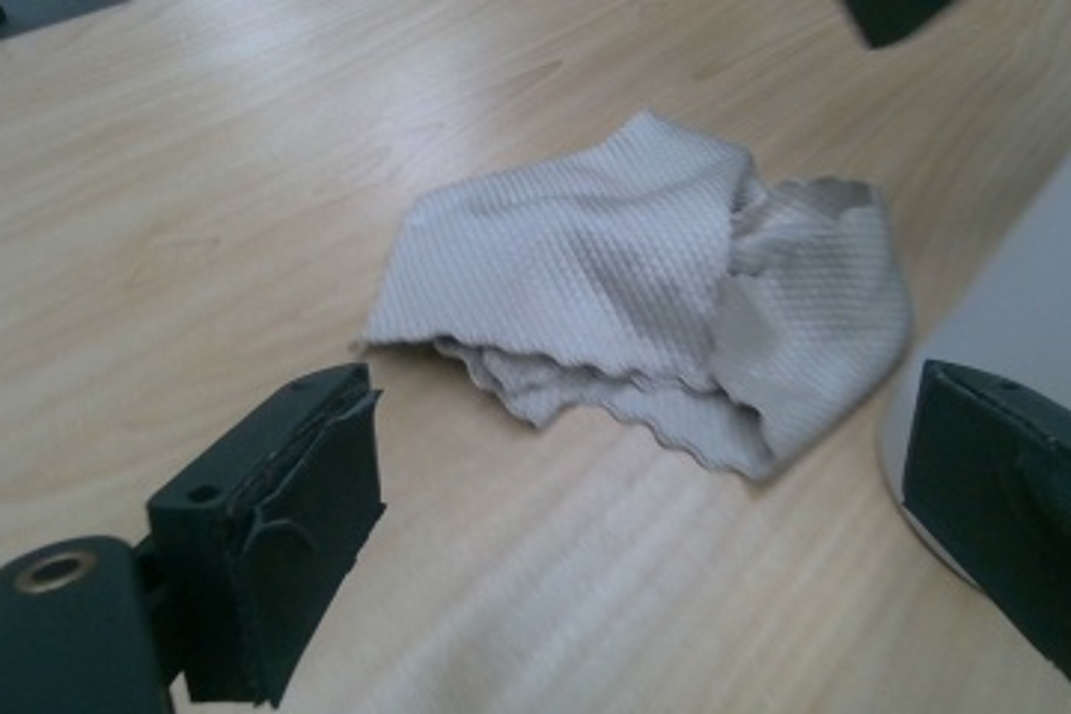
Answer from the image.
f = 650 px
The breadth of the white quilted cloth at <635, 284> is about 16.2 cm.
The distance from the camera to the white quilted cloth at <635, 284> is 19.4 cm.
